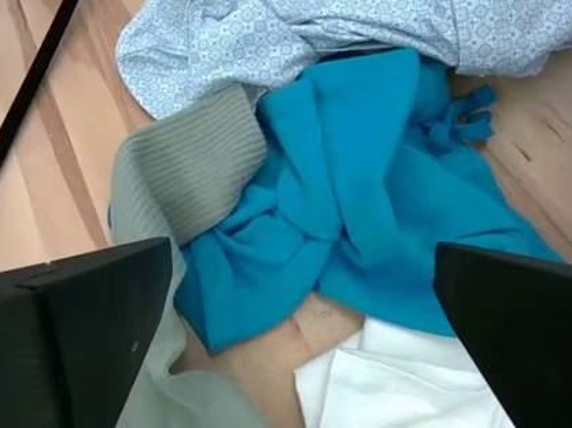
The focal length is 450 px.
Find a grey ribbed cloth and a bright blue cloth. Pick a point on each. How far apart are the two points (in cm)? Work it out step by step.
Grey ribbed cloth: at (188, 161), depth ≈ 26.8 cm
Bright blue cloth: at (372, 187), depth ≈ 23.8 cm
Offset across the image ≈ 10.4 cm
Depth offset = 26.8 − 23.8 = 3.0 cm
Straight-line distance = √(offset across the image² + depth offset²) = √(10.4² + 3.0²) = 10.8 cm
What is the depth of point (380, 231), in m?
0.229
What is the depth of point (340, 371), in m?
0.239
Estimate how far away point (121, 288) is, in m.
0.084
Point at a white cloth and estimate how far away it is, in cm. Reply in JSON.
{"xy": [395, 379], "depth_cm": 23.3}
